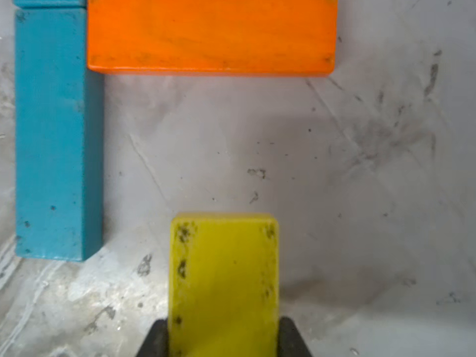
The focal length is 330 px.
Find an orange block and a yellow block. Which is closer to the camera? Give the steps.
Orange block: at (242, 29), depth ≈ 11.5 cm
Yellow block: at (225, 274), depth ≈ 8.3 cm
Compare the depths: 8.3 < 11.5
Closer: yellow block
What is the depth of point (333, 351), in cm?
12.9
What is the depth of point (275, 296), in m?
0.083
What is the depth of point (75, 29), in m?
0.122
